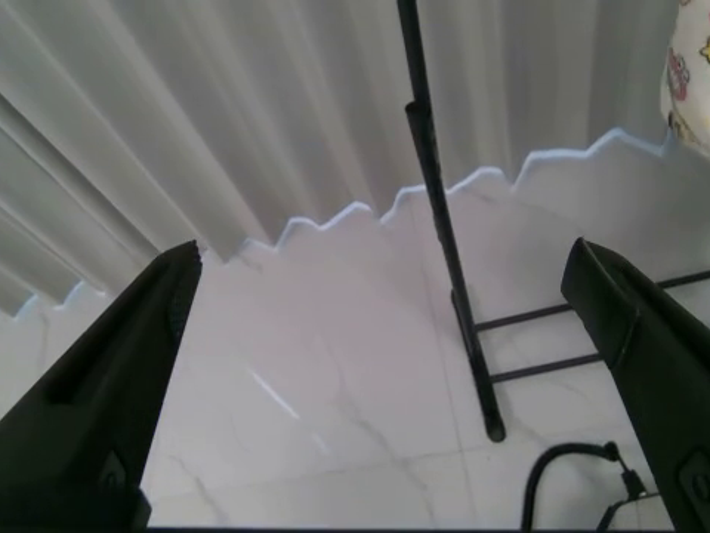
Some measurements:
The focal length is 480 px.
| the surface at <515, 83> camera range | 1.3 m |
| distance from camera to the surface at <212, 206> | 1.5 m |
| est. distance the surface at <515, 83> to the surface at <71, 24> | 1.1 m |
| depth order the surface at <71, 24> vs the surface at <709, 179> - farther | the surface at <709, 179> |
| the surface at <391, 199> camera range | 1.5 m |
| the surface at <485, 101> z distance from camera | 1.3 m |
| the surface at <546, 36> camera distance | 1.2 m |
